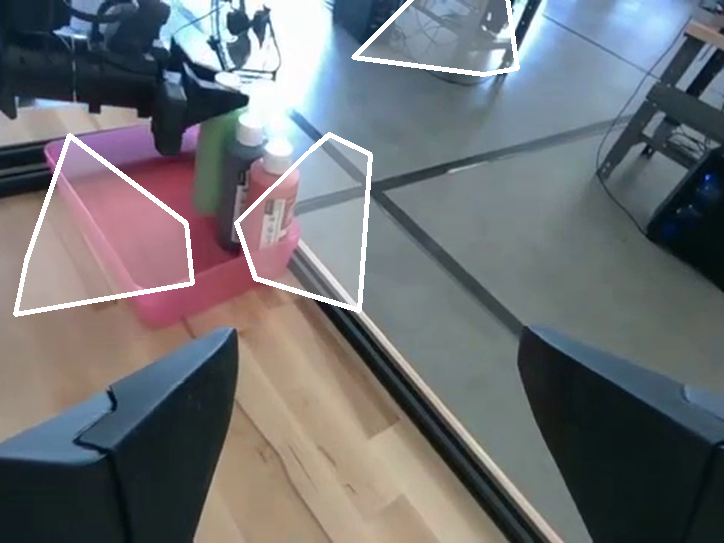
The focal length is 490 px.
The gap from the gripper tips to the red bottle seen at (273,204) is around 15.1 inches.
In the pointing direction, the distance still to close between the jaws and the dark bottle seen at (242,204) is 16.1 inches.
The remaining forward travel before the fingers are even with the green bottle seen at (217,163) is 16.7 inches.
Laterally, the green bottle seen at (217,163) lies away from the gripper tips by 5.7 inches left.
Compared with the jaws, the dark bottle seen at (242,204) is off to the left.
